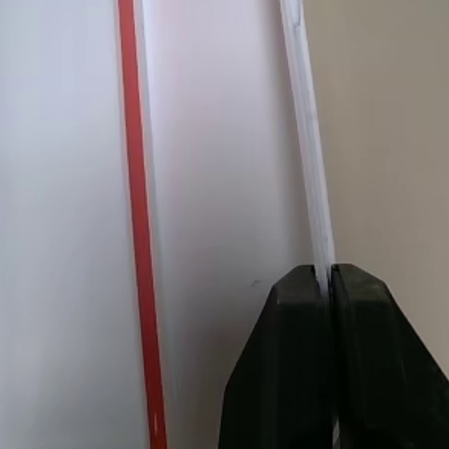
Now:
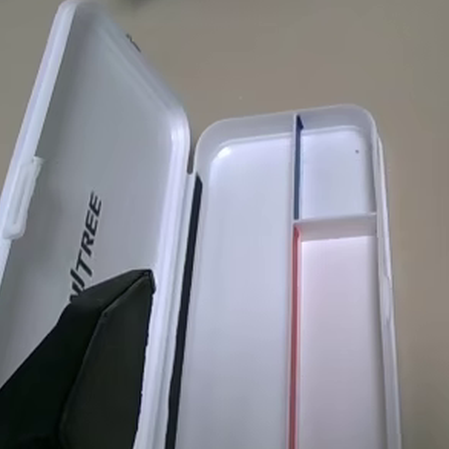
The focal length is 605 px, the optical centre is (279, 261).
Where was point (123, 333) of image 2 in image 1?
on the gripper
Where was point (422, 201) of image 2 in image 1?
out of view
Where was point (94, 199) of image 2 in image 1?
out of view
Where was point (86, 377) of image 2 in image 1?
on the gripper
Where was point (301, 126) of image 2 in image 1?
out of view
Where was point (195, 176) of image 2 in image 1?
out of view
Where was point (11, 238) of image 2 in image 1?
out of view
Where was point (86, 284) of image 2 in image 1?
out of view
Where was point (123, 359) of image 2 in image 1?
on the gripper
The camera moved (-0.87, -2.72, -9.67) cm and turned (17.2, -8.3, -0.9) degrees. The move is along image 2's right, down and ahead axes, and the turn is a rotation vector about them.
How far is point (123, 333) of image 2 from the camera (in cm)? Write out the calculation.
Match in image 1: it moves with the camera, so can't triangulate
Depth ~ 10.3 cm
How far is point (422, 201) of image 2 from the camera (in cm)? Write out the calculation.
Match in image 1: out of view, so can't triangulate
Depth ~ 26.1 cm
